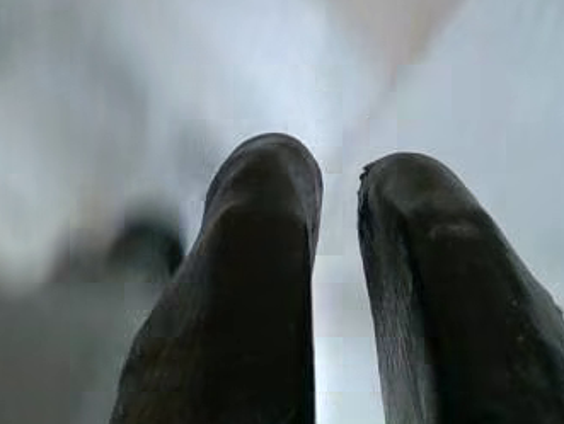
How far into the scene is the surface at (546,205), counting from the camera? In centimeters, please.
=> 66.1 cm
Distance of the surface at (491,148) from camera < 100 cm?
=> yes
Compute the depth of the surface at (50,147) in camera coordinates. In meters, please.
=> 0.603 m
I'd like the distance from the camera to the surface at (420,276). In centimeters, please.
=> 6.7 cm
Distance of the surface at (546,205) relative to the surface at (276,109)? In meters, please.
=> 0.277 m
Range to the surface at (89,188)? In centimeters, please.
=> 61.2 cm
